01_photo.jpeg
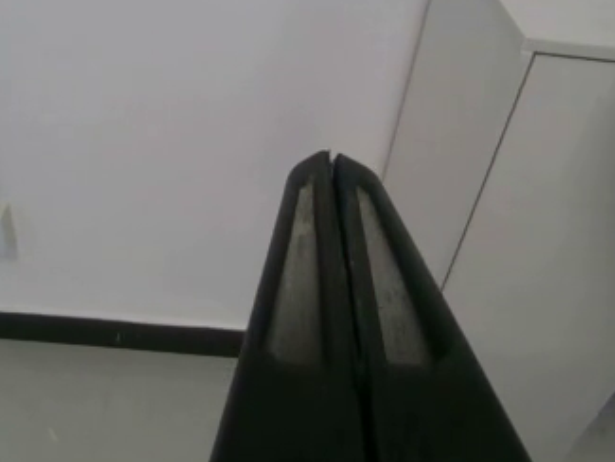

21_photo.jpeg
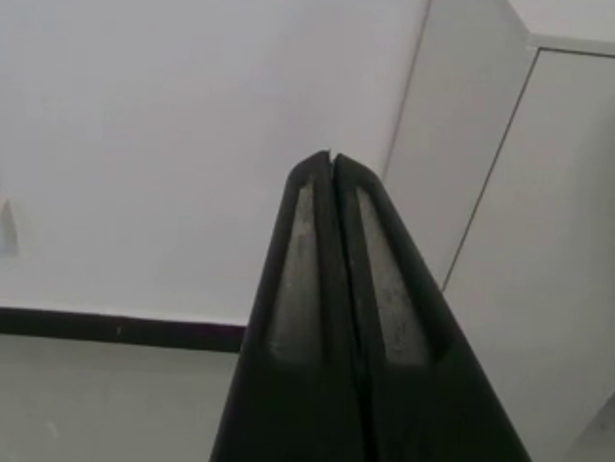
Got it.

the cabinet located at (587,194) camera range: 45.4 cm
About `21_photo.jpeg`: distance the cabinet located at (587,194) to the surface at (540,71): 11.7 cm
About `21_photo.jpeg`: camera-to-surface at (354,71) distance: 67.3 cm
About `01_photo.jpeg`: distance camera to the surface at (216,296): 91.6 cm
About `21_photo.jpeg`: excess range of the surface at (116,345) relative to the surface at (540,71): 59.6 cm
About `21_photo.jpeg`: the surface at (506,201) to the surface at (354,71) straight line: 28.3 cm
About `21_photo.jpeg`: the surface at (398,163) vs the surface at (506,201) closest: the surface at (506,201)
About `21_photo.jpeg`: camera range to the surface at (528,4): 40.5 cm
